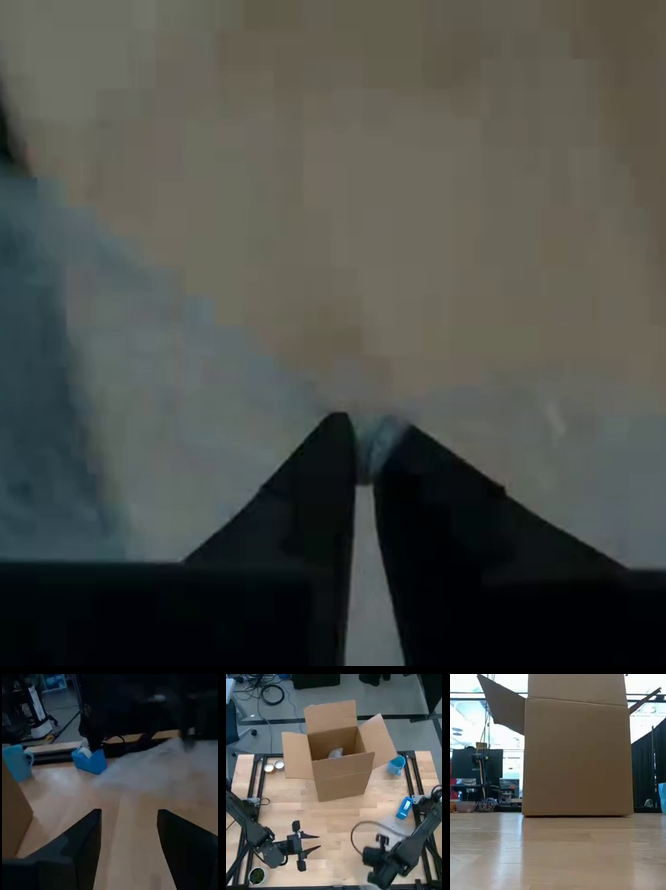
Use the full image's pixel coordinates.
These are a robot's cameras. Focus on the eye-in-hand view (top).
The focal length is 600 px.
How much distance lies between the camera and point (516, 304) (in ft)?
0.934

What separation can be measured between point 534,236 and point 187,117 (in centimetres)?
18.0

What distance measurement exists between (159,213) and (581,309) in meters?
0.206

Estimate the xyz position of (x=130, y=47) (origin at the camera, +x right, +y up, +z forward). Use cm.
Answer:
(-10.4, 14.7, 30.3)

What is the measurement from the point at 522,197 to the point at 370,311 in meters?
0.093

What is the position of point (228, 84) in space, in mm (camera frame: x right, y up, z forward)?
(-53, 126, 300)

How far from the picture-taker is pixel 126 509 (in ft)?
0.850

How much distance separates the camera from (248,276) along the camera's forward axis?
0.284m

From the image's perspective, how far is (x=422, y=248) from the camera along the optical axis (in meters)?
0.288

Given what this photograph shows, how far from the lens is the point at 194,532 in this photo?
0.851ft

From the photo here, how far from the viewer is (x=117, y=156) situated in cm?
29.3

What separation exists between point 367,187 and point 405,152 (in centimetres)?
2.6

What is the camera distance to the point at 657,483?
0.272 m

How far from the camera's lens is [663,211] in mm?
293
